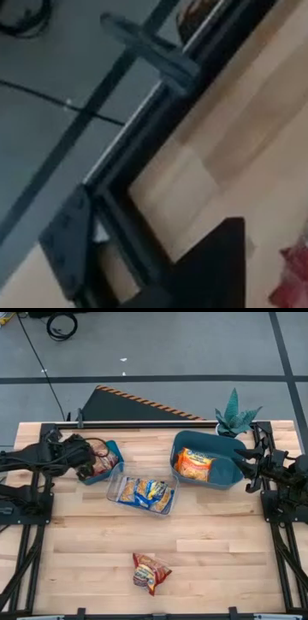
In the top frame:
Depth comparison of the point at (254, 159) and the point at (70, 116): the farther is the point at (70, 116).
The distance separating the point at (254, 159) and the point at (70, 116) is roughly 1.54 m.
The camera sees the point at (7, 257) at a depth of 1.92 m.
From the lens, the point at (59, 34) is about 1.92 m away.
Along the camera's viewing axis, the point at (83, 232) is 0.38 m out.
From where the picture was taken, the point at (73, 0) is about 1.90 m away.
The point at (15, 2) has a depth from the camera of 2.08 m.
